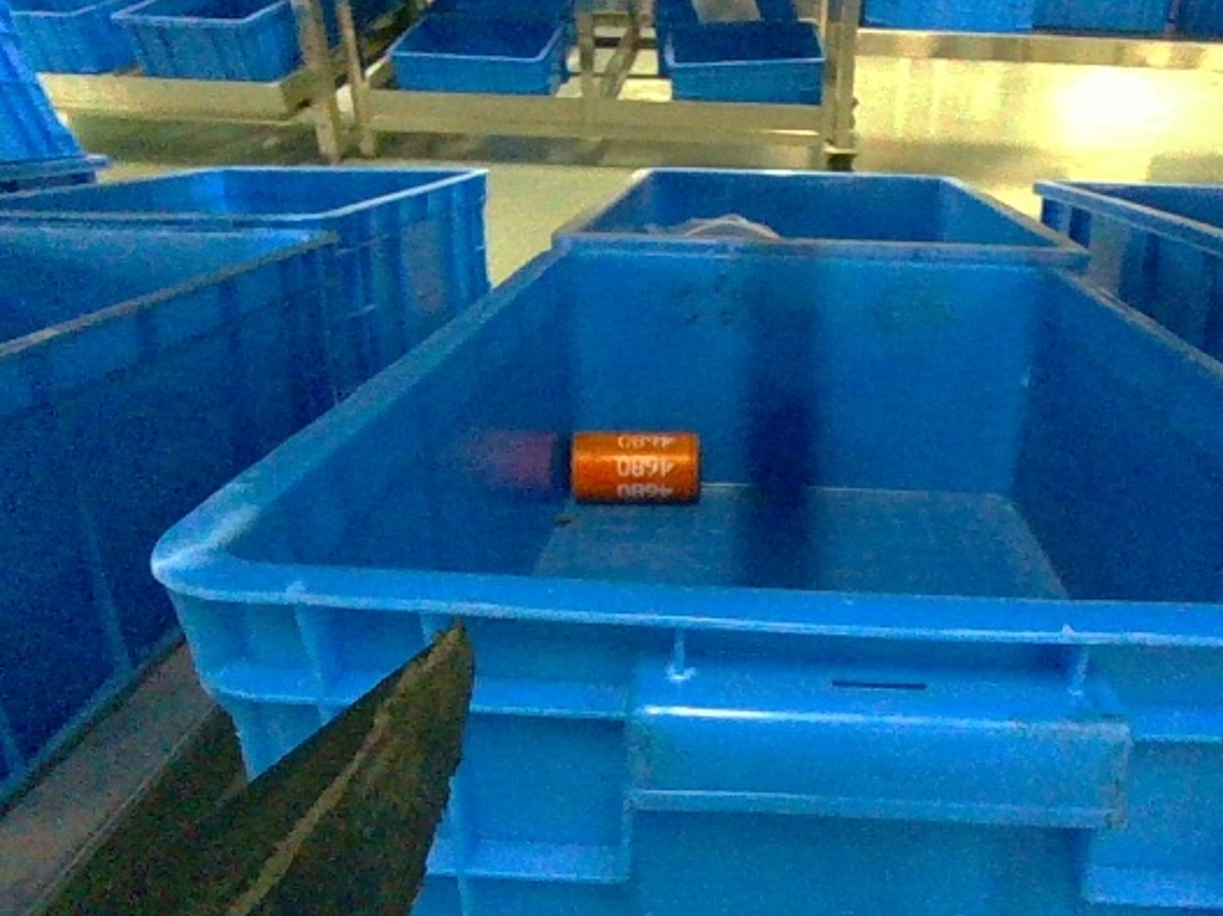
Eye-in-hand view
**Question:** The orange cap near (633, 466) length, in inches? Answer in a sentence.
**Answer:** The physical length of the orange cap near (633, 466) comes to roughly 3.1 in.

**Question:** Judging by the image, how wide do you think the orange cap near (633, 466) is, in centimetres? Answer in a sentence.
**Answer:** The estimated width of the orange cap near (633, 466) is 4.3 cm.

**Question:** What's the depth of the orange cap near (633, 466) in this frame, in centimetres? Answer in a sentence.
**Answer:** The distance between the lens and the orange cap near (633, 466) is 58.4 cm.

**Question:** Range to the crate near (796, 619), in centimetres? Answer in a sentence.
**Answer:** The z-distance from the camera to the crate near (796, 619) is 18.4 cm.

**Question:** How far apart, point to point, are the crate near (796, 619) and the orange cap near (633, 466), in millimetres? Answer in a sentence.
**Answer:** Measured in 3D, the distance from the crate near (796, 619) to the orange cap near (633, 466) is 408 mm.

